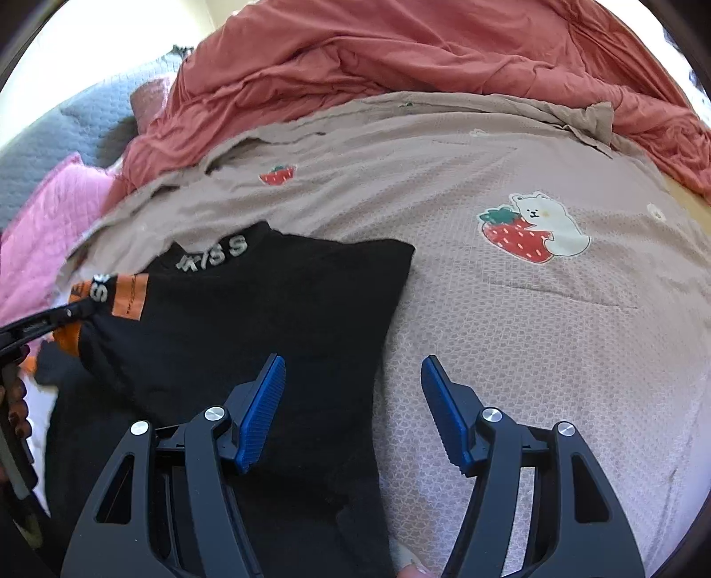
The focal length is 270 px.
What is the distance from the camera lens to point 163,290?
8.52 inches

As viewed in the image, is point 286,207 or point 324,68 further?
point 324,68

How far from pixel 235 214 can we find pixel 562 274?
33.5cm

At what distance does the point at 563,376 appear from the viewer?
11.5 cm

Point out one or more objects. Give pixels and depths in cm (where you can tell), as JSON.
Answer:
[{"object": "pink quilted pillow", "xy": [40, 231]}, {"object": "rumpled red blanket", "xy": [400, 58]}, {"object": "beige strawberry-print bedsheet", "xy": [533, 334], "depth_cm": 13.6}]

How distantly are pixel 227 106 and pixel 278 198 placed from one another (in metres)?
0.33

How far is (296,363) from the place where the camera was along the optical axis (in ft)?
0.51

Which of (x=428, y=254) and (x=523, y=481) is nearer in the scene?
(x=523, y=481)

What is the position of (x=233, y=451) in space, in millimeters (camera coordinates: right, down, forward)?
(-34, 45, 63)

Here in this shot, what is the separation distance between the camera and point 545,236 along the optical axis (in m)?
0.17

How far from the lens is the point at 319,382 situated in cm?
14.5

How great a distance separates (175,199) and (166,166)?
0.12 metres

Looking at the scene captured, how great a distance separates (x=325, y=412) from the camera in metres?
0.13

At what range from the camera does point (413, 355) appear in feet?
0.50

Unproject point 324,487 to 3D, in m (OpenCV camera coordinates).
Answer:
(-0.014, 0.095, 0.108)

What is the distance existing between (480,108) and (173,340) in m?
0.48

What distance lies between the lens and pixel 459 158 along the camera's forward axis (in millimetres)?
267

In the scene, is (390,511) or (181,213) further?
(181,213)
